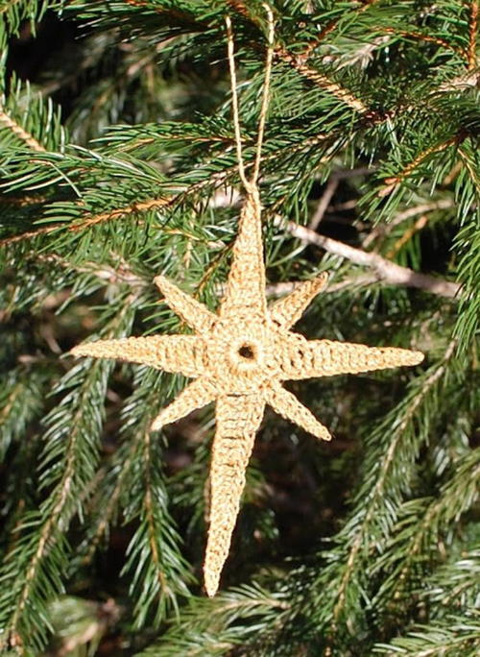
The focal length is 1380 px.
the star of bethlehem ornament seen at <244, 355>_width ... 10 centimeters
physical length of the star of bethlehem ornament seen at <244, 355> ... 18 centimeters
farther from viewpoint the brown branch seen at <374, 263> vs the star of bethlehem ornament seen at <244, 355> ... the brown branch
